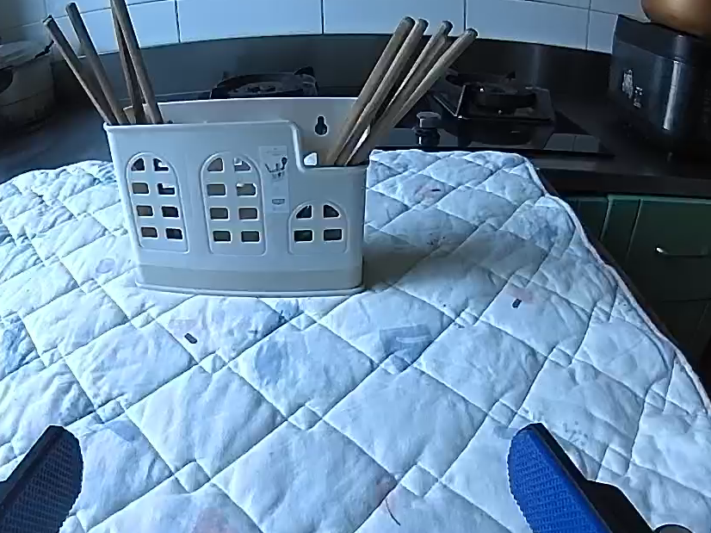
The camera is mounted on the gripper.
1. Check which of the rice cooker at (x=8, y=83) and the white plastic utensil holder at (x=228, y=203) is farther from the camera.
The rice cooker.
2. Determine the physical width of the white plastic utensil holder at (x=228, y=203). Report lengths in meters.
0.186 m.
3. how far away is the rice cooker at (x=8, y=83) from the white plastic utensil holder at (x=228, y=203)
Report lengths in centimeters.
84.0 cm.
